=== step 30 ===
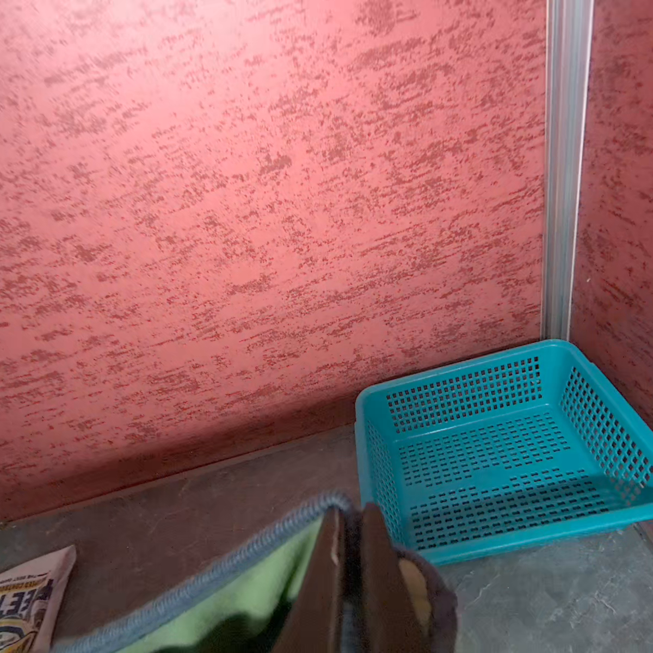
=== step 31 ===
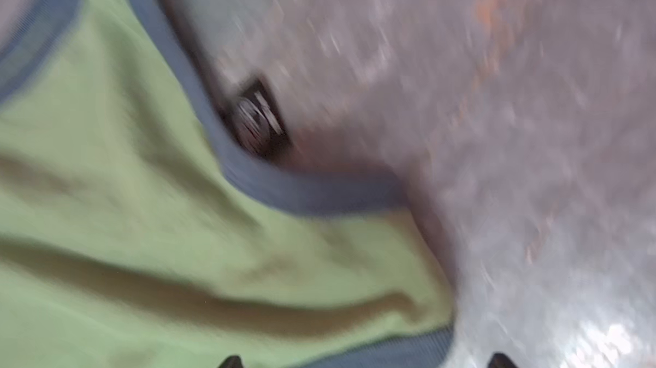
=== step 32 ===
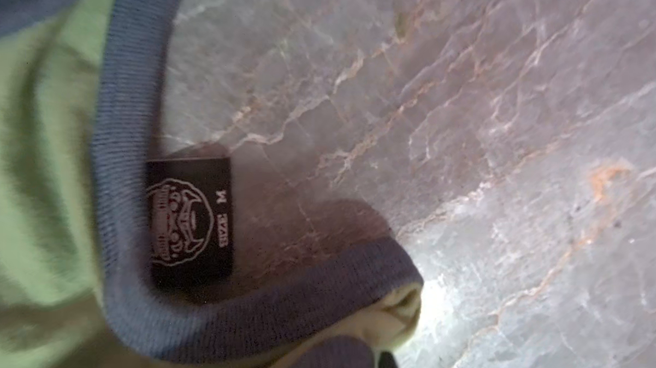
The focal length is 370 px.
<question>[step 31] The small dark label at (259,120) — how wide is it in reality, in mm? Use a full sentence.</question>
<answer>The small dark label at (259,120) has a width of 28 millimeters.</answer>
